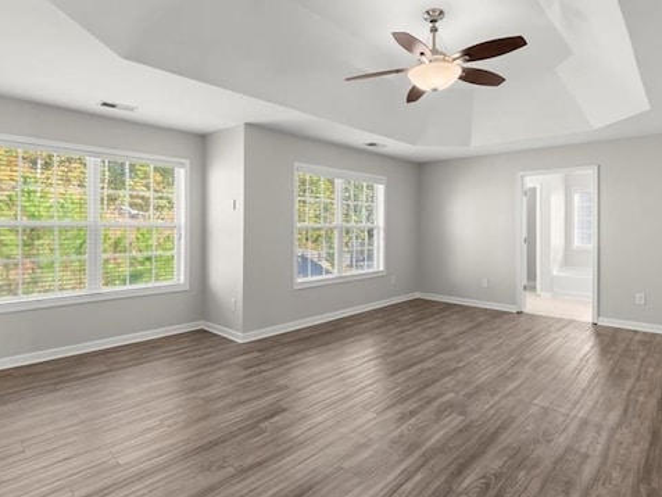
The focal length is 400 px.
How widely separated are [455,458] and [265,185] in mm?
3448

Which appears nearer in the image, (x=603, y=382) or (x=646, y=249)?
(x=603, y=382)

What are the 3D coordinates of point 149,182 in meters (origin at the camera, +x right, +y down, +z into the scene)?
(-2.07, -0.77, 4.74)

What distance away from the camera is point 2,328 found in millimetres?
3834

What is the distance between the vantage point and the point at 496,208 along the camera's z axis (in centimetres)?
591

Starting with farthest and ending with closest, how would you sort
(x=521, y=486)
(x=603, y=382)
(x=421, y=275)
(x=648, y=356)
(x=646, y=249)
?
(x=421, y=275) → (x=646, y=249) → (x=648, y=356) → (x=603, y=382) → (x=521, y=486)

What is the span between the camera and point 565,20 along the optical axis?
2.67m

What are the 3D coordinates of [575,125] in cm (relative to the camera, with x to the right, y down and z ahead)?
(287, -144, 433)

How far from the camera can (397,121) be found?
4.79 meters

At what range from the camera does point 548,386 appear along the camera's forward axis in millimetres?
3103

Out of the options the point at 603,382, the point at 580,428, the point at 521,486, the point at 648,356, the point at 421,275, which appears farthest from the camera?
the point at 421,275

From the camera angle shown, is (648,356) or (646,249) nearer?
(648,356)

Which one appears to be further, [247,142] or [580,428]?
[247,142]

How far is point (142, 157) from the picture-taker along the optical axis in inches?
181

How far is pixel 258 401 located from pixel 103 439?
0.95 meters

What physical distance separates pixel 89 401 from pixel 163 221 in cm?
228

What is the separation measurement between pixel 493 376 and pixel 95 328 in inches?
155

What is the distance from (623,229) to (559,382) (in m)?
2.74

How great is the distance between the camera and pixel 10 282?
3917 mm

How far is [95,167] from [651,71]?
5123mm

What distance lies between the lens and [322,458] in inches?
89.7

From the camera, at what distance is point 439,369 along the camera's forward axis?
354 cm

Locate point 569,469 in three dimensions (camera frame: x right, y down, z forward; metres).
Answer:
(1.28, 1.17, 2.06)
